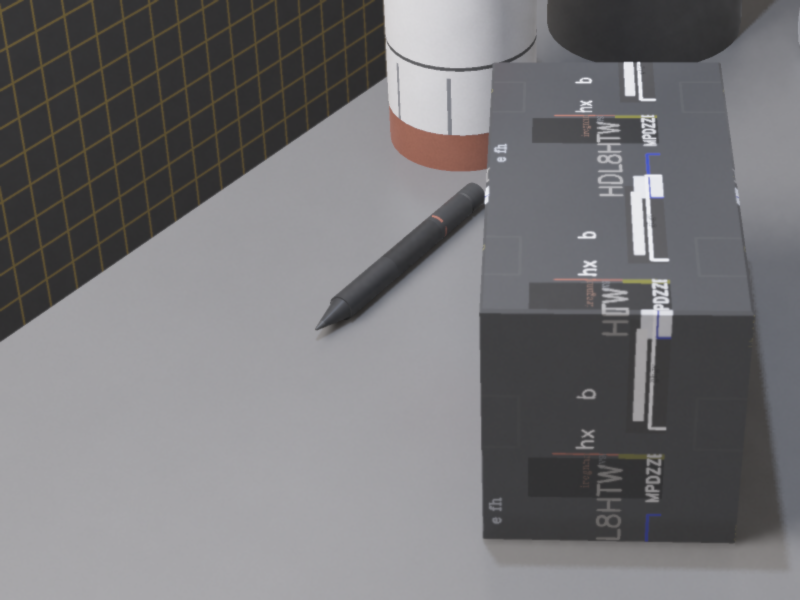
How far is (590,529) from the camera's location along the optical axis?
0.540m

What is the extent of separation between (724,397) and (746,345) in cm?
1.7

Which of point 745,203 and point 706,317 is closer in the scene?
point 706,317

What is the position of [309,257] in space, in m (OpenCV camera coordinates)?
(-0.030, -0.014, 0.659)

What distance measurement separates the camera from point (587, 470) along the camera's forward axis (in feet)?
1.730

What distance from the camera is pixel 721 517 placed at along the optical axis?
534 mm

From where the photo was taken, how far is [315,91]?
1.329 meters

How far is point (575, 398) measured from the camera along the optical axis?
51.3 centimetres

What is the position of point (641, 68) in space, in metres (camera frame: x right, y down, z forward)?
(0.073, -0.070, 0.595)

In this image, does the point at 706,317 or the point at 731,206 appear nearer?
the point at 706,317

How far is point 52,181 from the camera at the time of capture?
1146 mm

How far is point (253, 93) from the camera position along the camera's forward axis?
1274 millimetres

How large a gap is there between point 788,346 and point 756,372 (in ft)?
0.056

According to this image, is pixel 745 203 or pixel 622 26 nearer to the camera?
pixel 745 203

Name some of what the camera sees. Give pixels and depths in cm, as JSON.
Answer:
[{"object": "box", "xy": [612, 305], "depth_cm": 49.8}]

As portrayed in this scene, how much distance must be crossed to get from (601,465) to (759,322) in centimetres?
11.8

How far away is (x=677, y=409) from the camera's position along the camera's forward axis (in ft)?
1.684

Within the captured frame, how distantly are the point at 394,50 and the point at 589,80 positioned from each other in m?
0.114
